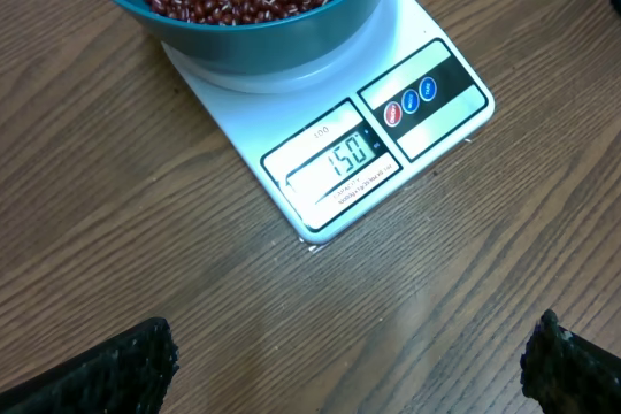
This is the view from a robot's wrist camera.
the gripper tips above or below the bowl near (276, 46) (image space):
below
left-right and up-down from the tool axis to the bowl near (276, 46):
3.6 cm left, 6.4 cm up
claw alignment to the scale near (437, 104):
5.1 cm right, 2.7 cm up
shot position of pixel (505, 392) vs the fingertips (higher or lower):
lower
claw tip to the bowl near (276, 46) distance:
13.5 cm
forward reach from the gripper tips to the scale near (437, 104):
17.0 cm
